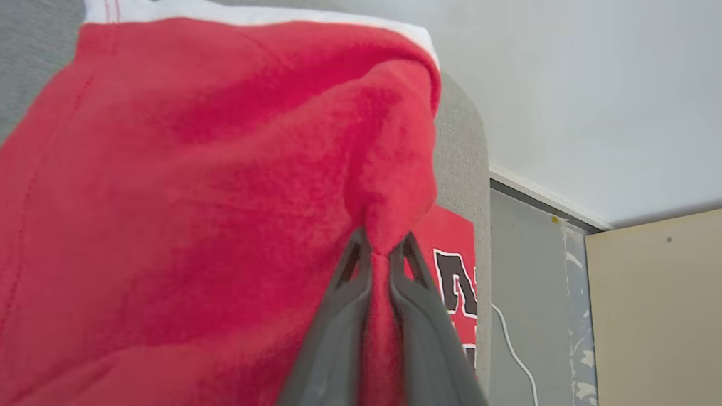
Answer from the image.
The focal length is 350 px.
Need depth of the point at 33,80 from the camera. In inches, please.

The camera is 6.8 in from the point at 33,80.

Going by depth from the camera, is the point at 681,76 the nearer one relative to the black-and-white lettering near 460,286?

no

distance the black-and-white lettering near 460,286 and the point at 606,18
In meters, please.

Close to 0.385 m.

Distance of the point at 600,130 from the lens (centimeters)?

Estimated at 55.0 cm.

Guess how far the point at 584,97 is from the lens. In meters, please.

I'd say 0.496 m.

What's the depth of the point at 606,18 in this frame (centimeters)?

Approximately 38.8 cm.

